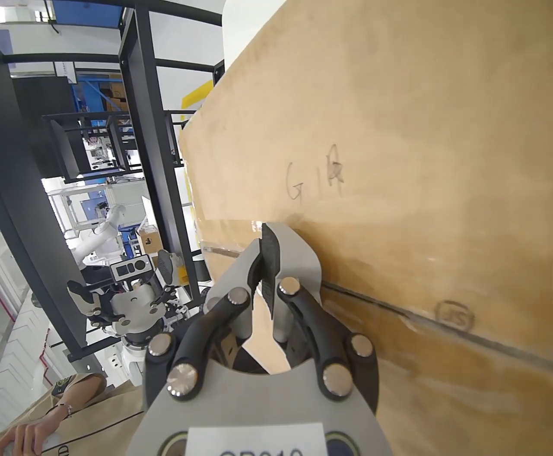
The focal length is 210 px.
> Out of the spot at (x=429, y=167) and the spot at (x=364, y=293), which is closer in?
A: the spot at (x=364, y=293)
B: the spot at (x=429, y=167)
B
> Which is further off, the spot at (x=157, y=271) or the spot at (x=329, y=407)?
A: the spot at (x=157, y=271)
B: the spot at (x=329, y=407)
A
> What's the range from the camera to the spot at (x=372, y=414)?
A: 0.026 meters
B: 0.051 meters
C: 0.013 meters
D: 0.100 meters
B
> What's the camera's distance to the spot at (x=357, y=373)?
A: 0.061 meters
B: 0.109 meters
A
